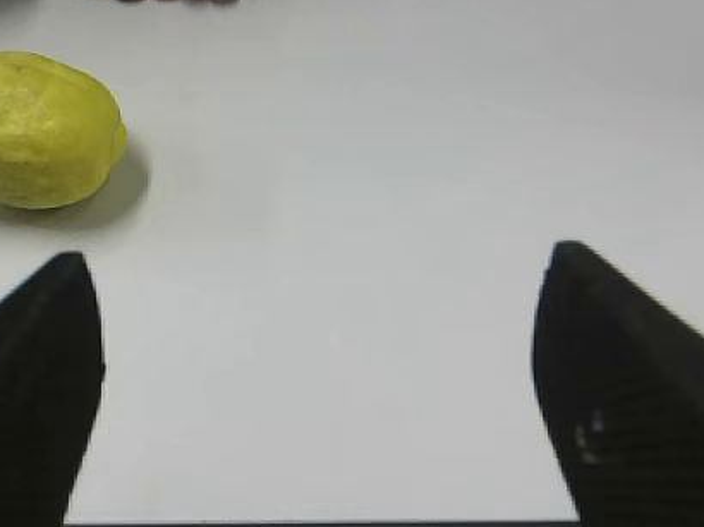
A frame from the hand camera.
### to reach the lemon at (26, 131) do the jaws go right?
No.

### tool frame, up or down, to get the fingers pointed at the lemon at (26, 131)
Down.

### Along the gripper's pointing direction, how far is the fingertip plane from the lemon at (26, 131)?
8.0 inches.

